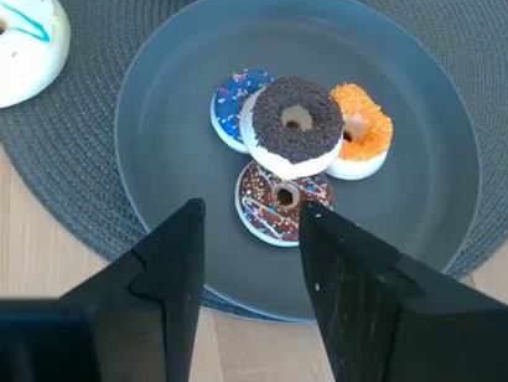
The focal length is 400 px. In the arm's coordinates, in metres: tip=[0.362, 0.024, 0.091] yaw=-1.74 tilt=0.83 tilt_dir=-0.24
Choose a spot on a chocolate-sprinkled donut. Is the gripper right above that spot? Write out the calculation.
Chocolate-sprinkled donut: pixel (294, 122)
Where the gripper would land: (224, 282)
Error right in the picture: about 0.031 m
Error up in the picture: about 0.069 m
Picture right, in the arm's axes = (cos(yaw), sin(yaw)) = (cos(-1.74), sin(-1.74)) = (-0.168, -0.986)
Picture up, in the arm's axes = (-sin(yaw), cos(yaw)) = (0.986, -0.168)
Move = error right * picture right + error up * picture up = 0.031 * (-0.168, -0.986) + 0.069 * (0.986, -0.168) = (0.063, -0.042) m
New position = tip + move = (0.362, 0.024) + (0.063, -0.042) = (0.425, -0.018) m
Distance to move = sqrt(0.063^2 + (-0.042)^2) = 0.076 m
Lined up (within 0.02 m)? 0.076 >= 0.02, so no
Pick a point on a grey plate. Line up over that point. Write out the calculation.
Grey plate: pixel (416, 134)
Where the gripper would land: (224, 282)
Error right in the picture: about 0.118 m
Error up in the picture: about 0.089 m
Picture right, in the arm's axes = (cos(yaw), sin(yaw)) = (cos(-1.74), sin(-1.74)) = (-0.168, -0.986)
Picture up, in the arm's axes = (-sin(yaw), cos(yaw)) = (0.986, -0.168)
Move = error right * picture right + error up * picture up = 0.118 * (-0.168, -0.986) + 0.089 * (0.986, -0.168) = (0.068, -0.131) m
New position = tip + move = (0.362, 0.024) + (0.068, -0.131) = (0.430, -0.107) m
Distance to move = sqrt(0.068^2 + (-0.131)^2) = 0.148 m
Already lined up (within 0.02 m)? 0.148 >= 0.02, so no
